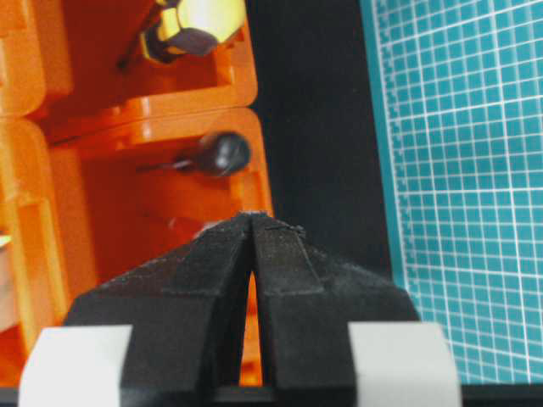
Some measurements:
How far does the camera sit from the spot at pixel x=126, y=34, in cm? 35.6
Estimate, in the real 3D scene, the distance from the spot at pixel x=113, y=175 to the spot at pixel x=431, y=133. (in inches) 8.4
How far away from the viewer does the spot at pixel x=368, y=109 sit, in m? 0.381
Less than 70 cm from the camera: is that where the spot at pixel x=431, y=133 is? yes
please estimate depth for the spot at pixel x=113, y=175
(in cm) 37.1
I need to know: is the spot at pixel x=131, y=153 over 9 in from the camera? yes
